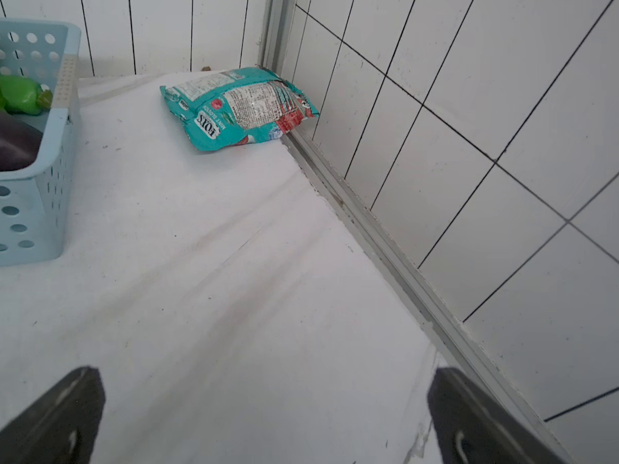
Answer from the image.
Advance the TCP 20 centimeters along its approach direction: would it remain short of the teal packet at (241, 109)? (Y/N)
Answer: Y.
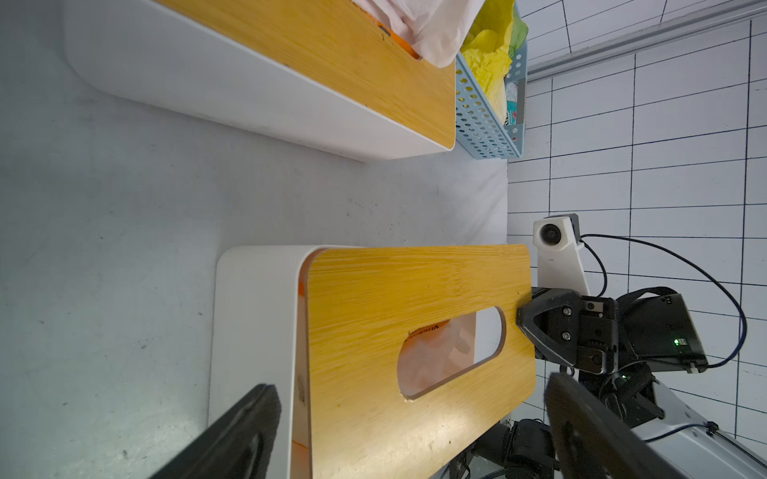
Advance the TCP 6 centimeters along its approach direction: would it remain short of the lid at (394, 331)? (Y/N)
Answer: N.
